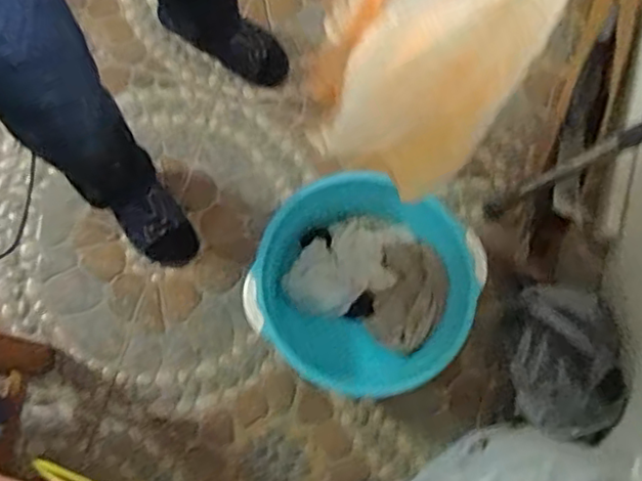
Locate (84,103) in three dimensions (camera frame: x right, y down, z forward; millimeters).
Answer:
(-285, -165, 787)

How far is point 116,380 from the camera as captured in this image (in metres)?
1.113

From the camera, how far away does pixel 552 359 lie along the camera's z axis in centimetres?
105.2

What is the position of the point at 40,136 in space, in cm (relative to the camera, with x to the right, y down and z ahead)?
(-34.8, -12.9, 80.6)

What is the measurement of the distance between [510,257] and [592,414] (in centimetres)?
28.0

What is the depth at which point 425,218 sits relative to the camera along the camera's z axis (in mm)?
1119

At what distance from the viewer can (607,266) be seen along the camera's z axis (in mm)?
1177

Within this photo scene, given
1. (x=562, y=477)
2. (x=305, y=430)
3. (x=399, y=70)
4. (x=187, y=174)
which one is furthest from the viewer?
(x=187, y=174)

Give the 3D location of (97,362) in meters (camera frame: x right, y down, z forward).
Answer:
(-0.384, 0.211, 1.124)

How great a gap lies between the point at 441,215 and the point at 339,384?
31.9cm

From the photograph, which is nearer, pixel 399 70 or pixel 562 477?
pixel 399 70

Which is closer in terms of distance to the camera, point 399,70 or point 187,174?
point 399,70

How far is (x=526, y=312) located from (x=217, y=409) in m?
0.534

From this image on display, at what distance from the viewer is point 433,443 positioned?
1.130 m

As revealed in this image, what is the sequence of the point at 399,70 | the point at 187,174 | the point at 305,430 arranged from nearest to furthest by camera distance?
the point at 399,70, the point at 305,430, the point at 187,174

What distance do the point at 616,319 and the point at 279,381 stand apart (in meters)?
0.543

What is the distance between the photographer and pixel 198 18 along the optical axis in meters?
0.978

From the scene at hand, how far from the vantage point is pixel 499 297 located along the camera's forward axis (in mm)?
1137

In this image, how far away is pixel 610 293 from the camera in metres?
1.087

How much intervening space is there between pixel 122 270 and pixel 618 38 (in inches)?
39.43

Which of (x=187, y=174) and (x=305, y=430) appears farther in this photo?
(x=187, y=174)

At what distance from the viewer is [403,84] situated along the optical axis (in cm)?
44.2

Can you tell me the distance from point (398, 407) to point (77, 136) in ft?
2.282
